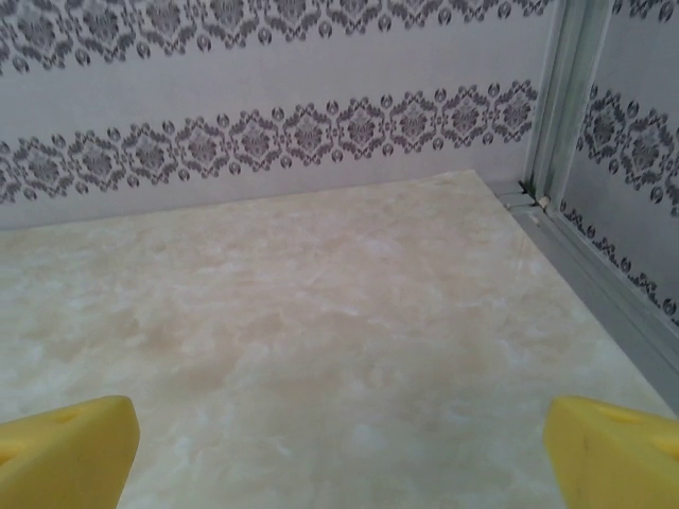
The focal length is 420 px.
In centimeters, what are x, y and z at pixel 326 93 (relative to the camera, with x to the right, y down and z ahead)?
(-1.4, -17.1, 43.0)

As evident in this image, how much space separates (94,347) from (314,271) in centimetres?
18.9

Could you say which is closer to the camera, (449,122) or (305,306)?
(305,306)

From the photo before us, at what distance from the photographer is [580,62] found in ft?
1.352

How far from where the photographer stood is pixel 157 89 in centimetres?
41.2

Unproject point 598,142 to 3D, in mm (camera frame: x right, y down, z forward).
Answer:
(261, -117, 416)

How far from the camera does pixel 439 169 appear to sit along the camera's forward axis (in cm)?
49.4

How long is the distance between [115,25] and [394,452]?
426mm

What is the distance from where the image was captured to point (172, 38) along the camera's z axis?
387 millimetres

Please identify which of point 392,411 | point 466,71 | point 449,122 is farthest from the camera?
point 449,122

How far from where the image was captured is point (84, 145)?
436 mm

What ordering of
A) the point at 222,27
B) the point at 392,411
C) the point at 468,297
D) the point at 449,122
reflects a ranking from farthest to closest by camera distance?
the point at 449,122 > the point at 222,27 > the point at 468,297 > the point at 392,411

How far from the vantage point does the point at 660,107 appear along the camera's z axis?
0.344 m

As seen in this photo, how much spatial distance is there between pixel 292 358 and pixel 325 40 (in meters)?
0.300

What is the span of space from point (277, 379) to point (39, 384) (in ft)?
0.578

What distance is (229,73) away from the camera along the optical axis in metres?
0.410

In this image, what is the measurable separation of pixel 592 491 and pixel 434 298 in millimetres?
272

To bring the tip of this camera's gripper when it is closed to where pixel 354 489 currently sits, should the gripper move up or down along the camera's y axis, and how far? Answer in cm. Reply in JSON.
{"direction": "down", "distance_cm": 9.3}

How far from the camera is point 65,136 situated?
0.429 meters

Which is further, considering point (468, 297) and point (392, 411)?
point (468, 297)

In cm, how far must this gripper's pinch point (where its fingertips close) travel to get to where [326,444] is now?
17.8

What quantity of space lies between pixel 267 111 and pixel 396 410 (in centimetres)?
32.2

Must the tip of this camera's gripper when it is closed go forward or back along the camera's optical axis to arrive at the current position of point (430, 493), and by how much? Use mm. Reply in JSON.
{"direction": "forward", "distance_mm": 134}

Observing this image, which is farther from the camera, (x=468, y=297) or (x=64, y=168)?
(x=64, y=168)

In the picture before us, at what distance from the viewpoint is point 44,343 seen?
13.15 inches

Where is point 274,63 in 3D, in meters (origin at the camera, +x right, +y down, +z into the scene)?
(-0.065, -0.193, 0.408)

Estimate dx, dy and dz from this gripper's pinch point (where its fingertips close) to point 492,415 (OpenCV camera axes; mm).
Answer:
(96, 63, 168)
